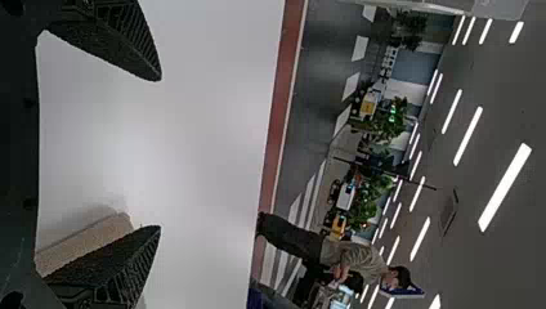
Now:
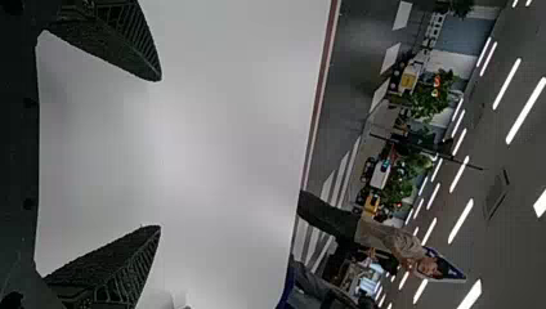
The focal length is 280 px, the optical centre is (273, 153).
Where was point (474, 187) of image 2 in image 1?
[430, 206]
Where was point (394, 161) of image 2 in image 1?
[359, 183]
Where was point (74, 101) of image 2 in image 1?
[70, 151]
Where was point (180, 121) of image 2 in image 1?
[149, 160]
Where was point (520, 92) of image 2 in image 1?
[463, 118]
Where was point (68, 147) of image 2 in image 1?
[63, 184]
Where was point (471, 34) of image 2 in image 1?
[421, 66]
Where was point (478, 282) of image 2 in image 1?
[437, 297]
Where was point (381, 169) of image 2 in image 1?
[347, 191]
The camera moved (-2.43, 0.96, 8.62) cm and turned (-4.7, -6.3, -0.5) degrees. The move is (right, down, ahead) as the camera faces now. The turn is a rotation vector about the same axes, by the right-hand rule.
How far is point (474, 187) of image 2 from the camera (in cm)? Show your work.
Same point in image 1: (430, 206)
Lens distortion: small
With the camera's turn undone = (430, 206) rotated by (4.7, 6.3, 0.5) degrees = (470, 187)
Parallax in x = 470 - 474 = -4 px, too small to triangulate
Estimated depth ≈ 584.4 cm
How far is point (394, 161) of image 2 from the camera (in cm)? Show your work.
Same point in image 1: (359, 183)
Lens distortion: small
With the camera's turn undone = (359, 183) rotated by (4.7, 6.3, 0.5) degrees = (393, 162)
Parallax in x = 393 - 394 = -1 px, too small to triangulate
Estimated depth ≈ 871.9 cm
